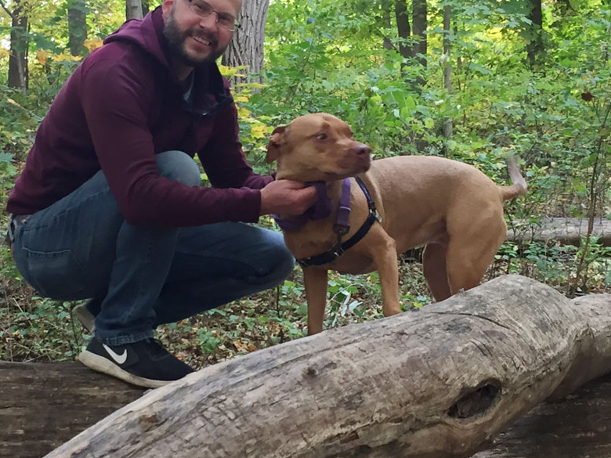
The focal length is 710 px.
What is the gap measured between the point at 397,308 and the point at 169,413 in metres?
1.57

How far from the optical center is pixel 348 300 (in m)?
5.05

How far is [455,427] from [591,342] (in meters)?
0.90

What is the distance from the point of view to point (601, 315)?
2.95 m

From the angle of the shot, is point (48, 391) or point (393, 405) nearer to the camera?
point (393, 405)

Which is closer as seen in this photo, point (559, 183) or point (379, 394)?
point (379, 394)

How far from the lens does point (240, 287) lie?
3429mm

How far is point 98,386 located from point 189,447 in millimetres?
1342

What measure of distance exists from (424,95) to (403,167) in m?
3.45

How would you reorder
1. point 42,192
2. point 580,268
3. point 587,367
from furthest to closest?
1. point 580,268
2. point 42,192
3. point 587,367

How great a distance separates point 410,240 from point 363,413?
184cm

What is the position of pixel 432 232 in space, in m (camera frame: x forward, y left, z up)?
(3.76, -0.68, -0.02)

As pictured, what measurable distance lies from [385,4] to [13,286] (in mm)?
12186

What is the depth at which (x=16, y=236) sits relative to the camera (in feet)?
10.7

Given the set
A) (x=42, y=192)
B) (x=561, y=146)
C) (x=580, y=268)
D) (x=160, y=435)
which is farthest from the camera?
(x=561, y=146)

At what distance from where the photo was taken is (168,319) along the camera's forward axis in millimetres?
3514

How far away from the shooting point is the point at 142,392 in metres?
2.92

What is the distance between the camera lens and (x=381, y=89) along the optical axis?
18.7ft

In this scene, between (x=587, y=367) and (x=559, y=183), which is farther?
(x=559, y=183)

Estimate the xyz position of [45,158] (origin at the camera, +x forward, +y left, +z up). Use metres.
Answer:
(3.19, 1.18, 0.32)

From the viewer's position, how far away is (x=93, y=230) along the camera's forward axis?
9.82 ft

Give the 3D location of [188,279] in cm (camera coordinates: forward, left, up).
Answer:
(340, 57, -24)

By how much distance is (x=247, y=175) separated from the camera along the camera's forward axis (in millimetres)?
3629
